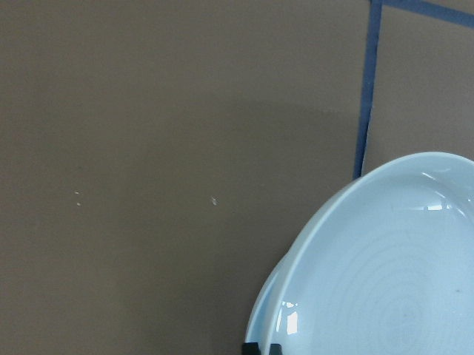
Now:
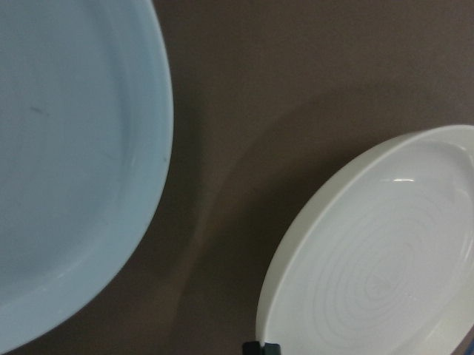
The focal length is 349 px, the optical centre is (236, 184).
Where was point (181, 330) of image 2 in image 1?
out of view
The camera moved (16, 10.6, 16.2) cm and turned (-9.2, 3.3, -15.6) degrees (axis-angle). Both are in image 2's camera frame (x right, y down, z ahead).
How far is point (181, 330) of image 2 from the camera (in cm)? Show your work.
In image 1: out of view, so can't triangulate
Estimated depth ≈ 17.2 cm
